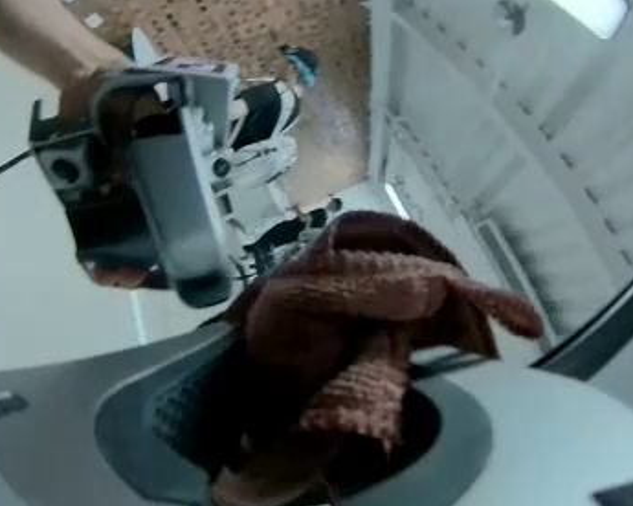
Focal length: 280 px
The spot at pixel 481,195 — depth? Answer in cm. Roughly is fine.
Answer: Around 252cm
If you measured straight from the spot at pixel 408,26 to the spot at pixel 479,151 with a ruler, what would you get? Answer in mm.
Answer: Around 1262mm
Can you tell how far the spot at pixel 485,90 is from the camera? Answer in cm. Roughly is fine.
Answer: Around 155cm
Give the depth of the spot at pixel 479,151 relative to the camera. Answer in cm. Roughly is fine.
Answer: Around 220cm
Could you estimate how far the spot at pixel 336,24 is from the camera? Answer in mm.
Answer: Around 1791mm
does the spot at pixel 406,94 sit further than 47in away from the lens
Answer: Yep
